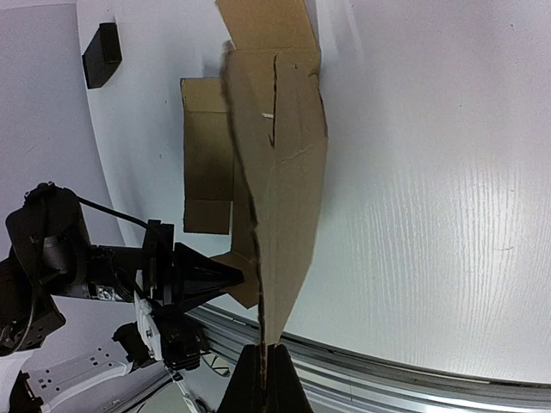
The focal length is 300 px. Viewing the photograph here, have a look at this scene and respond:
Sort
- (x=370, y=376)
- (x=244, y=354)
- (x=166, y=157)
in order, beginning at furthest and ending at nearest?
(x=166, y=157), (x=370, y=376), (x=244, y=354)

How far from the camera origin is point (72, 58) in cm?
54.5

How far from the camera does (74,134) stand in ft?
1.88

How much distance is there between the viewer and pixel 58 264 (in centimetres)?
20.6

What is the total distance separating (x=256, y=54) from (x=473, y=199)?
220 mm

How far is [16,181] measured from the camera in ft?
1.54

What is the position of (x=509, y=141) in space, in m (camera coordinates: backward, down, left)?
(-0.156, -0.046, -0.167)

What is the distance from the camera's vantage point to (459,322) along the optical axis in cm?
21.9

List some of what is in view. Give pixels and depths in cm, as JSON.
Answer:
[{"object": "small black block", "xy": [102, 53], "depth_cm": 40.3}]

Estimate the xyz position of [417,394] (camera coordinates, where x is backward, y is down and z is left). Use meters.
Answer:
(-0.258, 0.211, -0.167)

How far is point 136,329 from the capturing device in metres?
0.49

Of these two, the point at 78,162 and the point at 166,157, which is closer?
the point at 166,157

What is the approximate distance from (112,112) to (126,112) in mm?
66

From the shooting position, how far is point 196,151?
30.8 centimetres

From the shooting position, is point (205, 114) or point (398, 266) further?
point (205, 114)

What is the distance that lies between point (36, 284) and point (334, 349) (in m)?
0.33

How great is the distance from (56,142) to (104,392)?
647 millimetres

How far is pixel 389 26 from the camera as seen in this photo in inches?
7.15
